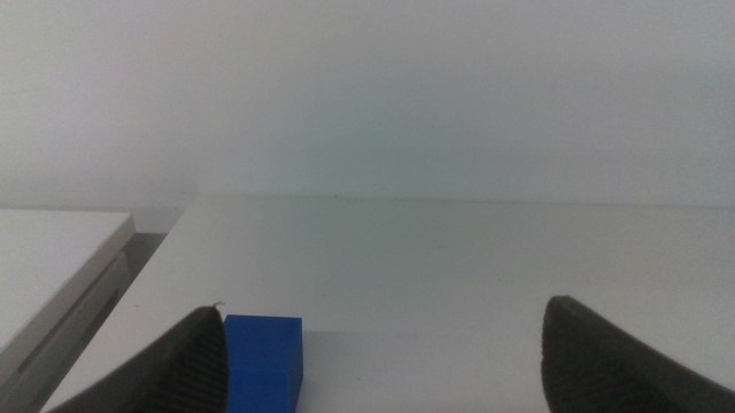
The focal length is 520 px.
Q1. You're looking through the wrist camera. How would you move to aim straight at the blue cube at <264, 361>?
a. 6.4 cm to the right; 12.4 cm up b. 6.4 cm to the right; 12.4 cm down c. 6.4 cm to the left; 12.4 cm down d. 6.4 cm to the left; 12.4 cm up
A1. c. 6.4 cm to the left; 12.4 cm down

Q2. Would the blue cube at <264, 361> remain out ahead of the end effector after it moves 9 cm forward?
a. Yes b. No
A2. a. Yes

